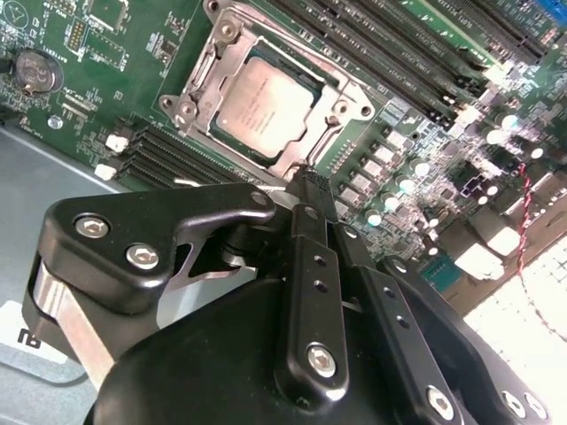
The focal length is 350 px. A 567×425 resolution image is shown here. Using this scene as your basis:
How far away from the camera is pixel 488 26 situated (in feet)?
0.543

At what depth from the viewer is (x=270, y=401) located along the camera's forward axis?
0.060 meters

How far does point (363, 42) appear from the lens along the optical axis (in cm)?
17.3

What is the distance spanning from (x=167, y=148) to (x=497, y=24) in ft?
0.594

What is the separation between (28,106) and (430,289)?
230mm

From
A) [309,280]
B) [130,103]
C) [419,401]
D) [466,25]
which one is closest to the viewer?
[419,401]

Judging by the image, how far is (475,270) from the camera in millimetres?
203

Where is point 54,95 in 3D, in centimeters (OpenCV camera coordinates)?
(-12.9, -6.5, 19.7)

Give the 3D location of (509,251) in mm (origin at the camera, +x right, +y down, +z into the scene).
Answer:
(129, 24, 197)

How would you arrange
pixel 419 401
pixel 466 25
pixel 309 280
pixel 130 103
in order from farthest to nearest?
pixel 130 103
pixel 466 25
pixel 309 280
pixel 419 401

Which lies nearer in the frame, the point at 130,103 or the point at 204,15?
the point at 204,15

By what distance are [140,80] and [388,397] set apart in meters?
0.189

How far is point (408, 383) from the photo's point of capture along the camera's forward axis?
0.067m

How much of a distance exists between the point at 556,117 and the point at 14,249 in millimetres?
277

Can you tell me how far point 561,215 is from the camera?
186mm

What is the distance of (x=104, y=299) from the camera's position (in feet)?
0.231

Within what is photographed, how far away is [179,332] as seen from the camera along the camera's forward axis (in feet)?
0.215

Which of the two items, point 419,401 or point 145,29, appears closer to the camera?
point 419,401

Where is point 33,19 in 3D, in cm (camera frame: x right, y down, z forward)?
(-12.8, -9.8, 17.9)

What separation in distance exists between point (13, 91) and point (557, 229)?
309mm

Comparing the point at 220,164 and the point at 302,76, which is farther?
the point at 220,164

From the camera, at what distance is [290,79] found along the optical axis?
0.582 ft
